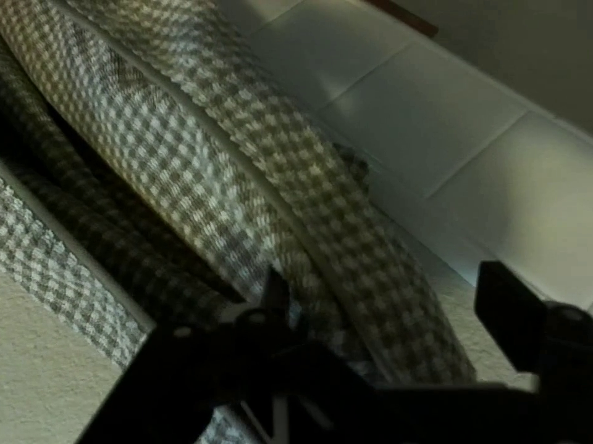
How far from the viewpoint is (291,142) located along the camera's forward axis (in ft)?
0.590

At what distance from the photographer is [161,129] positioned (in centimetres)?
19.6

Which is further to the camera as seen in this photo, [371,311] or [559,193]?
[559,193]

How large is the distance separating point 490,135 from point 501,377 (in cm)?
16.0

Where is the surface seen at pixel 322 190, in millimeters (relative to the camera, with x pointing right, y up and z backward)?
(10, 12, -173)

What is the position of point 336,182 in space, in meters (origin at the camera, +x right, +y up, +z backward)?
(0.016, 0.015, -0.177)

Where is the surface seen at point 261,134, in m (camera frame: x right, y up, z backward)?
(-0.014, 0.034, -0.178)

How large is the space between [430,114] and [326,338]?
22.4 cm

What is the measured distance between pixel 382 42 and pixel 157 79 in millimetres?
233

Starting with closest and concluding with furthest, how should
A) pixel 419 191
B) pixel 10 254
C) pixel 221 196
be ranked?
pixel 221 196 → pixel 10 254 → pixel 419 191

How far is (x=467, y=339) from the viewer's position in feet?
0.866

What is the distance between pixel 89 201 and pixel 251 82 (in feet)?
0.354

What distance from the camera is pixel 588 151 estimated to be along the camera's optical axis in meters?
0.293

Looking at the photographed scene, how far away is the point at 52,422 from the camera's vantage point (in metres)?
0.274

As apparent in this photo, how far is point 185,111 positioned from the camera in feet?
0.612

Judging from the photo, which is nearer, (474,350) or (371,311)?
(371,311)

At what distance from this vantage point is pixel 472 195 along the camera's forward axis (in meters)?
0.290

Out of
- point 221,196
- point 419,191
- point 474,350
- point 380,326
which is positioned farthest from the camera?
point 419,191

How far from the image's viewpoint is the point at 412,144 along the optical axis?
31.6 centimetres

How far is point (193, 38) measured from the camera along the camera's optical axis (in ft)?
0.658

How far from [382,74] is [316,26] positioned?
0.080 m

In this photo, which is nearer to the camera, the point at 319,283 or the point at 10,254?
the point at 319,283

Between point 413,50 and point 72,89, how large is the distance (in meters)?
0.253
